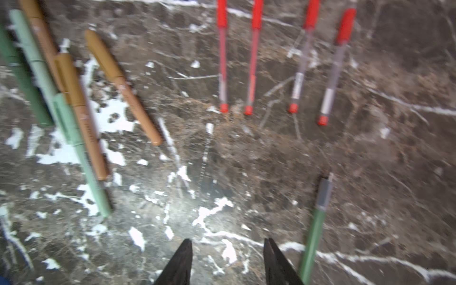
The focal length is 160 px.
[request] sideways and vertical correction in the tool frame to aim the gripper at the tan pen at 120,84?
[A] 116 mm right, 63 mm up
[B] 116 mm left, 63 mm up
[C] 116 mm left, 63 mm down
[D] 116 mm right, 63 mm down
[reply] B
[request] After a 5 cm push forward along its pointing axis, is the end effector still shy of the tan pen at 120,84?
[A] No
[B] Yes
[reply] B
